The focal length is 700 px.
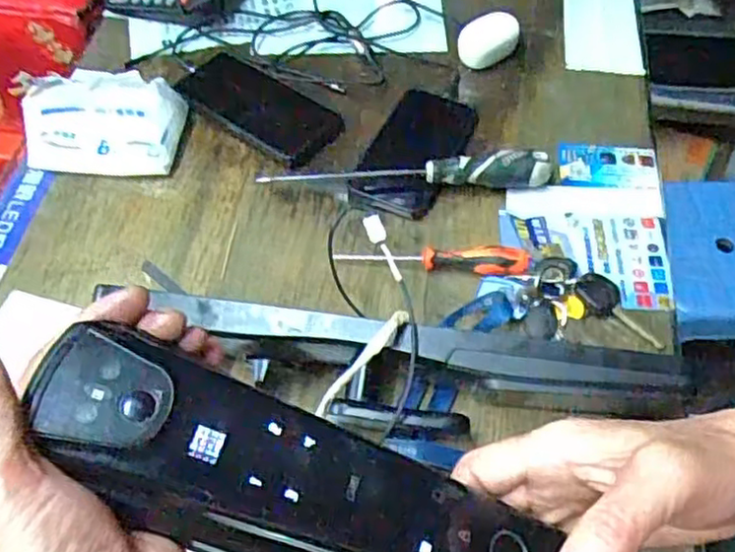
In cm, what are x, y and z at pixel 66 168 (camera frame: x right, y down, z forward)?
(-28.8, -10.3, 66.6)

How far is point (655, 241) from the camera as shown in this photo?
1.968 ft

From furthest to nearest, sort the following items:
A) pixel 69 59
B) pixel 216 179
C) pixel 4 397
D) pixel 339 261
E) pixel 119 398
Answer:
pixel 69 59 > pixel 216 179 > pixel 339 261 > pixel 119 398 > pixel 4 397

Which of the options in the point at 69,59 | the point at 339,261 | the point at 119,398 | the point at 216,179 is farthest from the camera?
the point at 69,59

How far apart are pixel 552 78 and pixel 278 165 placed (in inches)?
11.82

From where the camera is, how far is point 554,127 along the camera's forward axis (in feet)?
2.411

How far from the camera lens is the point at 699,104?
1.128 metres

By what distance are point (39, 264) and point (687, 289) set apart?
83.8 centimetres

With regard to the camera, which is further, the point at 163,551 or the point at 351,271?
the point at 351,271

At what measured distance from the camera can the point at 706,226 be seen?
1.035 m

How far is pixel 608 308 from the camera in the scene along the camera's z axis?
21.65 inches

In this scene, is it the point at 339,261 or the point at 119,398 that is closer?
the point at 119,398

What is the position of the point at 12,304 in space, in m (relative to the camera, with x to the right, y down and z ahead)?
(-0.295, 0.023, 0.578)

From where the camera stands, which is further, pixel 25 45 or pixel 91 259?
pixel 25 45

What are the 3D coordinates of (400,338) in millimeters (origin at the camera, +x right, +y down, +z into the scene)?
(22, 41, 461)

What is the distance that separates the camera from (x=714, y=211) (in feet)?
3.448

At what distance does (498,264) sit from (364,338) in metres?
0.155

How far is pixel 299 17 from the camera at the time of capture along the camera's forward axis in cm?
78.4

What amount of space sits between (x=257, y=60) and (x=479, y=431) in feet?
1.535

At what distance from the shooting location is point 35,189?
2.180 ft

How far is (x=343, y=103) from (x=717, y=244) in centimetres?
64.1

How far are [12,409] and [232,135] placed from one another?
1.582 feet

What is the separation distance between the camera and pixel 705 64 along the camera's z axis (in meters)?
1.107
